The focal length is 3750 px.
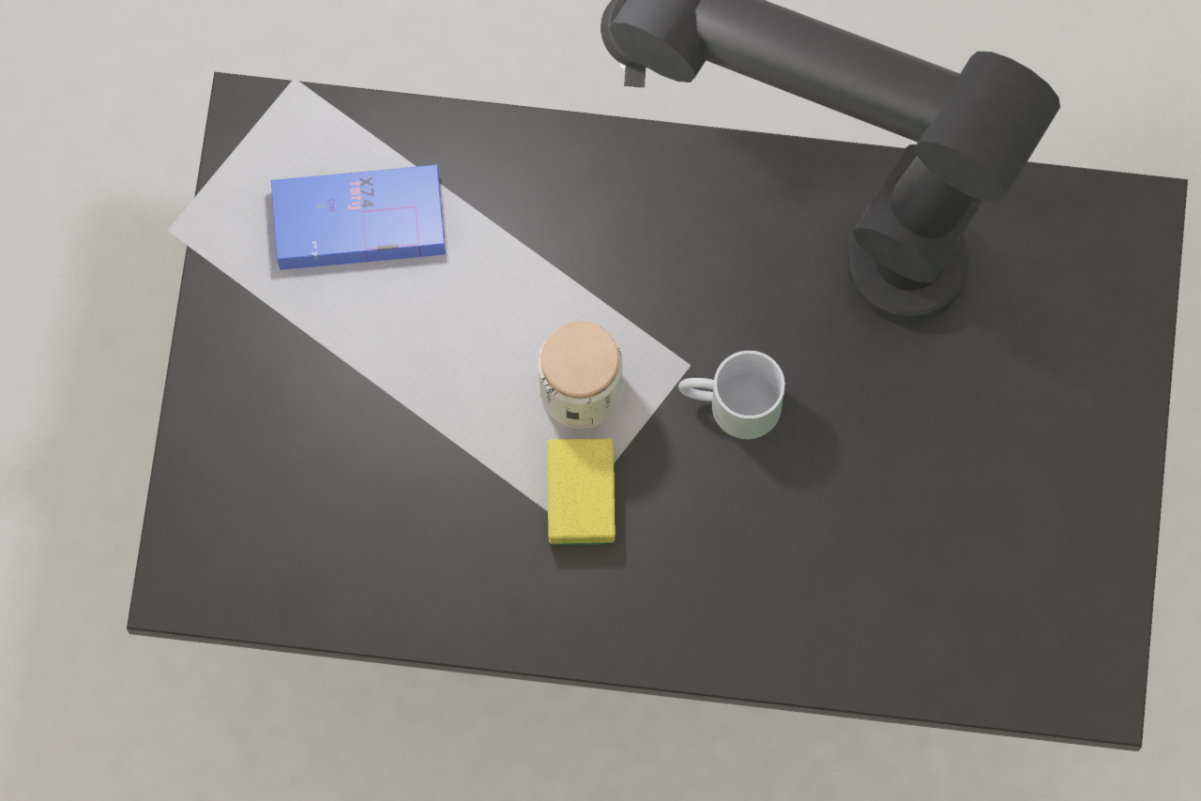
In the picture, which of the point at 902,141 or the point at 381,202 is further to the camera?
the point at 902,141

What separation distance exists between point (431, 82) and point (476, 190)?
731 mm

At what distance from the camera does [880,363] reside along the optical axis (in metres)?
3.996

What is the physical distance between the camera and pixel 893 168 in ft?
12.639

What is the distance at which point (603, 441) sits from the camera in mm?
3940

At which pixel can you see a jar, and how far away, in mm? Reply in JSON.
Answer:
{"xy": [580, 374], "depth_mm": 3868}

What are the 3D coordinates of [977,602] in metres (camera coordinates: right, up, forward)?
(0.394, -0.212, 3.924)

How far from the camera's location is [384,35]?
4.774 m

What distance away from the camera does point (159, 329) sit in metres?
4.669

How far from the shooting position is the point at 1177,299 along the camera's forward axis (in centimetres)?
401.4

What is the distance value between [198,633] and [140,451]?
74.4 cm

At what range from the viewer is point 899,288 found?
3.978 metres

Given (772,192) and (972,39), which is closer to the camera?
(772,192)

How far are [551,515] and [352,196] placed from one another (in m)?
0.411

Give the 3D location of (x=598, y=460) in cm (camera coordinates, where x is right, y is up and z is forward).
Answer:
(-0.2, -6.3, 393.4)

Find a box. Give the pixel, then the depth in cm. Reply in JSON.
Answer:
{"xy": [357, 217], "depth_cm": 400.3}

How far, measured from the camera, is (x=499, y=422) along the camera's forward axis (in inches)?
156.69

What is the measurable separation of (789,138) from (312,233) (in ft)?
1.729

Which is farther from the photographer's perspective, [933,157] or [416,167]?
[416,167]
